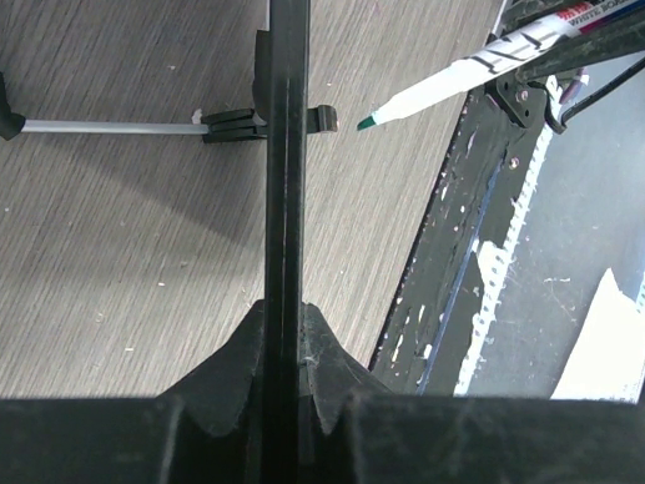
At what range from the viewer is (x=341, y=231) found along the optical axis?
0.343 m

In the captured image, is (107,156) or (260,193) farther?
(260,193)

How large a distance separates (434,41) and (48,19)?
26.1 cm

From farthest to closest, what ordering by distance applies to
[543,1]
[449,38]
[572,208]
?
[572,208] > [449,38] > [543,1]

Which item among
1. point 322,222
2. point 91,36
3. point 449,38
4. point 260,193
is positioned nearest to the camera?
point 91,36

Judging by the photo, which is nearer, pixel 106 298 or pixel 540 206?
pixel 106 298

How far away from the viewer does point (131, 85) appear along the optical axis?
0.240 metres

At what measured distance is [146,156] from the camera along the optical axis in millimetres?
248

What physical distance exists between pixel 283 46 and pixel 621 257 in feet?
2.329

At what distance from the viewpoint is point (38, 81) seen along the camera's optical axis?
0.213 m

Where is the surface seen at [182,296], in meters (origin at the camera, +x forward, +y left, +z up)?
(0.270, 0.071, -0.028)

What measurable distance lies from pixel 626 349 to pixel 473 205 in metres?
0.444

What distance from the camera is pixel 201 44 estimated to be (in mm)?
261

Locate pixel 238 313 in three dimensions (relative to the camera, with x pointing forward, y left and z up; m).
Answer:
(0.296, 0.047, -0.040)

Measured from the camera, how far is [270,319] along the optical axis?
0.283 feet

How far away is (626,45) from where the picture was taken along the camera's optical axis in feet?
0.513

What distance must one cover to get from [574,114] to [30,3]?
0.484m

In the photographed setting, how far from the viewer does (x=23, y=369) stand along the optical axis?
0.726 feet

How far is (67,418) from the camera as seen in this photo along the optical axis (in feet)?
0.107

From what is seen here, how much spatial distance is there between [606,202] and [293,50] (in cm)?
63.8

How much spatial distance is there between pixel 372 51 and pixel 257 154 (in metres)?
0.111

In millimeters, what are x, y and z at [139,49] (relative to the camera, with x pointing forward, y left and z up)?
(240, 83, 88)

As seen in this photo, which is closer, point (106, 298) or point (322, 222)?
point (106, 298)
